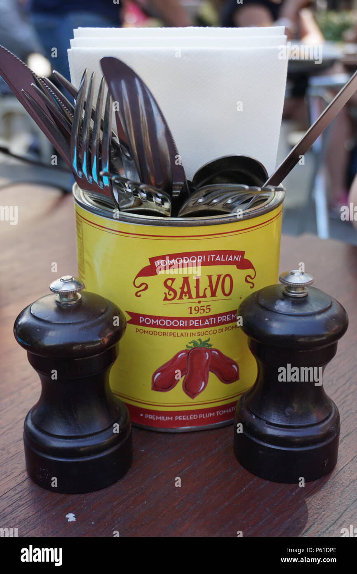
The can rim length, in inches? Answer in JSON. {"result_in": 5.6}
is the tin can over 10 inches wide
Answer in JSON. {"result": false}
Guess how far the can rim is from the lens. (Unit: inches) Answer in JSON. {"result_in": 23.9}
Estimate the actual length of the pepper grinder at (74, 390). (Unit: inches) Answer in JSON. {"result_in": 5.7}
Find the distance between the cutlery at (145, 129) and the can rim at (173, 221). (Unit: inches) Answer in JSON. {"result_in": 2.6}
